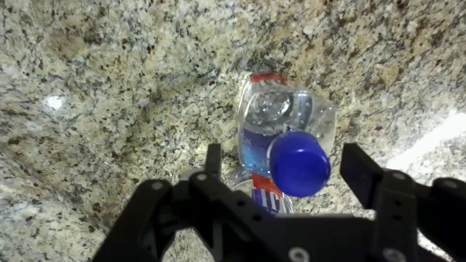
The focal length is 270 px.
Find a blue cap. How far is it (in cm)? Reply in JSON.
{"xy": [298, 159], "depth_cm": 13.5}
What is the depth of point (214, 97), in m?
0.305
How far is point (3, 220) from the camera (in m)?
0.224
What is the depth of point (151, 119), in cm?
31.5
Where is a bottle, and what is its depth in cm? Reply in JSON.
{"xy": [257, 186], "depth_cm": 25.8}
